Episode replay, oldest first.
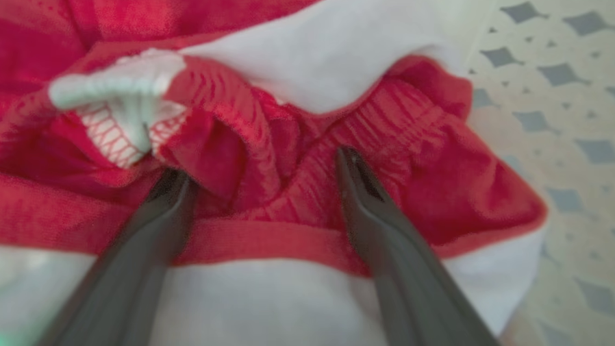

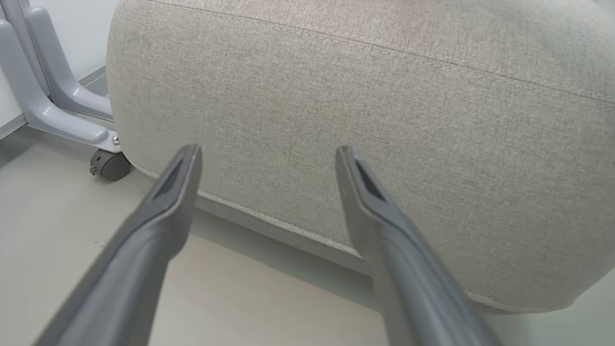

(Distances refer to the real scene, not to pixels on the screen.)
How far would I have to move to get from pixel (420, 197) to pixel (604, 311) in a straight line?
42.0 centimeters.
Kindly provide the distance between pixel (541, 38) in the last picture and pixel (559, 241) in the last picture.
16.4 centimeters.
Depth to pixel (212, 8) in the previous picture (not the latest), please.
8.7 centimeters.
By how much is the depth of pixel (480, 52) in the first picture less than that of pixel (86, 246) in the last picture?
32.7 centimeters.
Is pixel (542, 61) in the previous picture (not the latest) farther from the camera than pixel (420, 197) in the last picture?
No.
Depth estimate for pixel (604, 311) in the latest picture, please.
52.4 centimeters.
